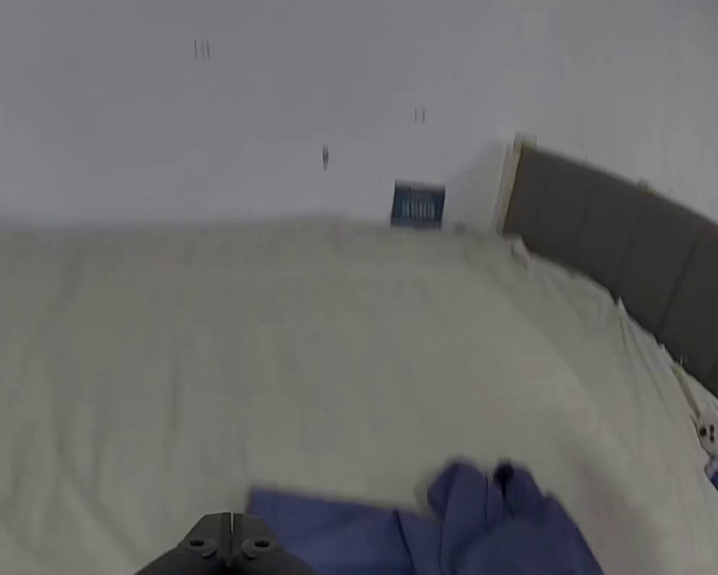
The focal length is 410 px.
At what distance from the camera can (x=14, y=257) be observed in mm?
647

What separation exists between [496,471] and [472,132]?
3.628 feet

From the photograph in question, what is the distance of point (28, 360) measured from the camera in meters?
0.39

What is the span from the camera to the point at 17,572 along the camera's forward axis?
181 mm

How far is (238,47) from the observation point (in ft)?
3.03

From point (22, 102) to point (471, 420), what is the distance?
1207 millimetres

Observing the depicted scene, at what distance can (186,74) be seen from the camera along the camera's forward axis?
2.971ft

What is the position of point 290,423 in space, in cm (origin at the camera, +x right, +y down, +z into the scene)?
(-6.9, 14.3, 41.6)

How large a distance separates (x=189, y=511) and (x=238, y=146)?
94.9 cm

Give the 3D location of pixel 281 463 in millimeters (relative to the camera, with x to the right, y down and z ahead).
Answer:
(-68, 168, 365)

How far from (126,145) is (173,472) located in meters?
0.92

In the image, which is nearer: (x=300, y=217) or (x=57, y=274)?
(x=57, y=274)

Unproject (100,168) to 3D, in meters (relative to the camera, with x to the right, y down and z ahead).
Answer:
(-0.653, -0.339, 0.912)

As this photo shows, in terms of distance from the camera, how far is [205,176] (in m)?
1.03

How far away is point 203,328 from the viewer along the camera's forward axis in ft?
1.77

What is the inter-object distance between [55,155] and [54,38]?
32.4 cm

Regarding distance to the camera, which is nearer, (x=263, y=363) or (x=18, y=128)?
(x=263, y=363)

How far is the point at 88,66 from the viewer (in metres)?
0.80

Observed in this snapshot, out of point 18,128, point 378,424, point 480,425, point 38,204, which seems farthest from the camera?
point 38,204

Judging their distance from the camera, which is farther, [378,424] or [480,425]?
[480,425]

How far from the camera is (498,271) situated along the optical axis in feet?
3.14

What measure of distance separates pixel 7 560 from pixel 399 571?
32.1 centimetres

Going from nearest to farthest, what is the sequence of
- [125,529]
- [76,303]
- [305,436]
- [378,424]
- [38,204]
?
[125,529]
[305,436]
[378,424]
[76,303]
[38,204]
